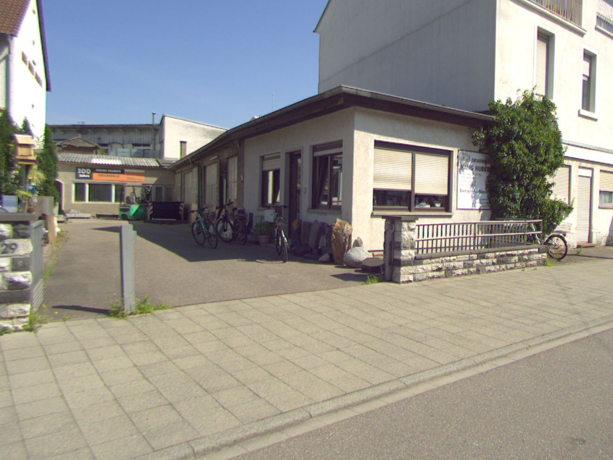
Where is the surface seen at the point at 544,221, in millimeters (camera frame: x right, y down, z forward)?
(6125, -195, 11965)

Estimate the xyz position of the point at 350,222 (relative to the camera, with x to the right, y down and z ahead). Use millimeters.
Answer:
(941, -143, 10185)

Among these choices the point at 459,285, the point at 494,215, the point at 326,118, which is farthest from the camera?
the point at 494,215

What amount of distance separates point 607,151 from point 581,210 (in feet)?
8.61

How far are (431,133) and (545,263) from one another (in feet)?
13.4

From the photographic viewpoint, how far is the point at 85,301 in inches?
261

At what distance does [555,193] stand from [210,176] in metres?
12.7

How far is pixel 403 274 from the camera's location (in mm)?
8427

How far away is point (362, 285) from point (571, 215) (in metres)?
10.9

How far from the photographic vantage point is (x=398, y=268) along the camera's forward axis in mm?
8354

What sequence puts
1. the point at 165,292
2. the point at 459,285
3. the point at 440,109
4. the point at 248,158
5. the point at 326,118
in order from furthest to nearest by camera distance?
the point at 248,158 > the point at 440,109 > the point at 326,118 > the point at 459,285 > the point at 165,292

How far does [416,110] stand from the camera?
1072 centimetres

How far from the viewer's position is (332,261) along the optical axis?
9316 mm

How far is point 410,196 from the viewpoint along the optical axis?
12735mm

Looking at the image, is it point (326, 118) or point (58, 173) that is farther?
point (58, 173)

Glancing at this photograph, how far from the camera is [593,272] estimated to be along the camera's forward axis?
10.1 metres

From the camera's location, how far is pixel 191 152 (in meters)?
21.6

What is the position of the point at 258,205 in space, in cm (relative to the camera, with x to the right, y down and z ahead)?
(-125, -63, 1320)

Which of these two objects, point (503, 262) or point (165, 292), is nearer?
point (165, 292)

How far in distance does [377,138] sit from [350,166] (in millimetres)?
978

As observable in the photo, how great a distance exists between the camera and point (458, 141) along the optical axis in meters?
12.0

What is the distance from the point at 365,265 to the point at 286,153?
179 inches
